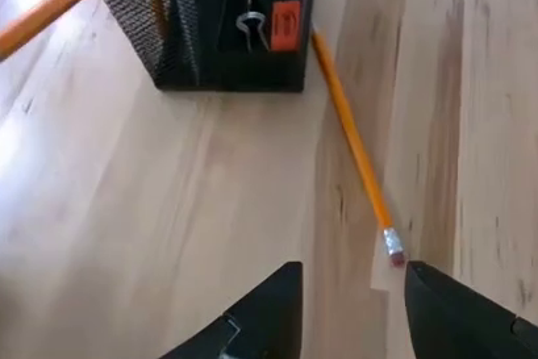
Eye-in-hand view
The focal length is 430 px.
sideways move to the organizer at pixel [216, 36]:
left 8 cm
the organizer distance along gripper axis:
20 cm
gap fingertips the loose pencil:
17 cm
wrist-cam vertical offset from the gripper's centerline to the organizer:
up 7 cm
